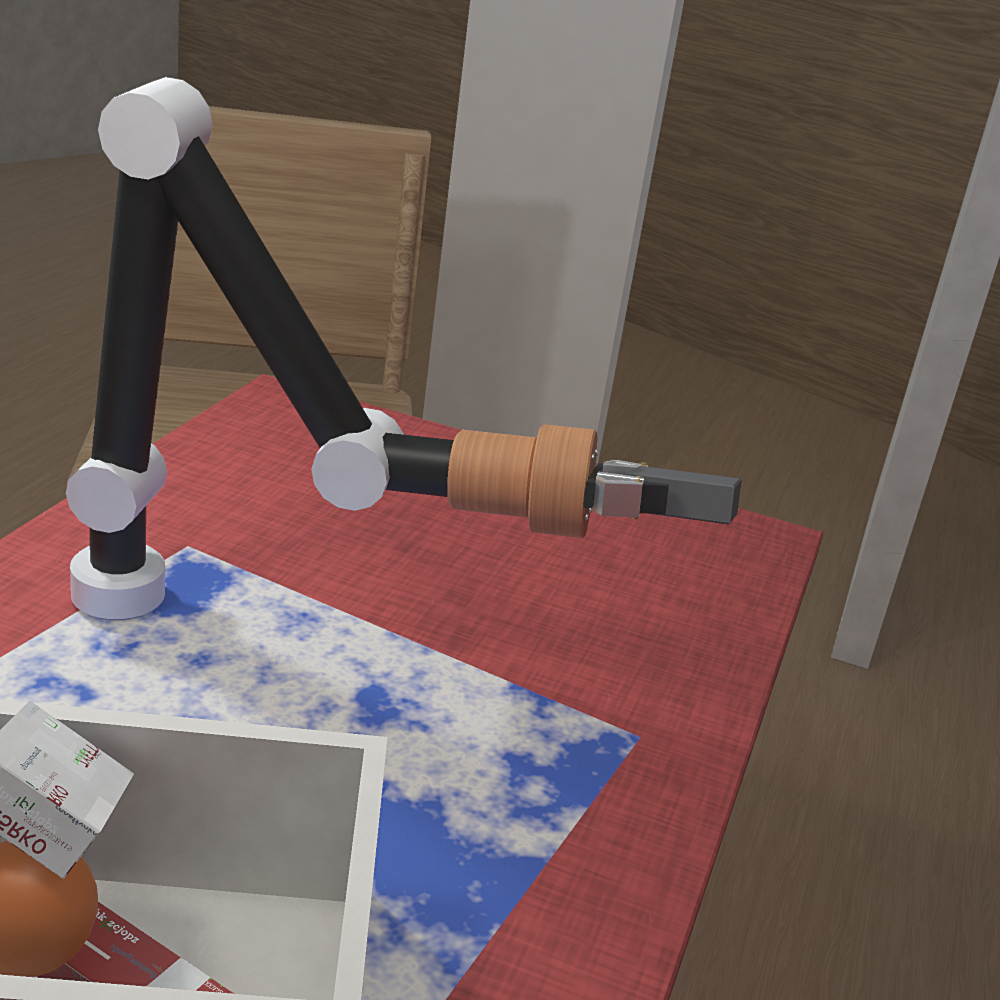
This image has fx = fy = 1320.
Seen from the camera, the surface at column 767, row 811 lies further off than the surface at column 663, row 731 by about 97.7 cm.
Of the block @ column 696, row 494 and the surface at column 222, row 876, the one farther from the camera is the block @ column 696, row 494.
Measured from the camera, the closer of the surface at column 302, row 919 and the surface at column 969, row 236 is the surface at column 302, row 919.
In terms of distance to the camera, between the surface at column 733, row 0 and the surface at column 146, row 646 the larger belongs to the surface at column 733, row 0.
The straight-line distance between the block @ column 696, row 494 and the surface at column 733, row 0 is 275.9 cm.
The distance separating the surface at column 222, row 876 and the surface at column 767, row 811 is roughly 133.2 cm.
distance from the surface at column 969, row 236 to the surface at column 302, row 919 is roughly 160.2 cm
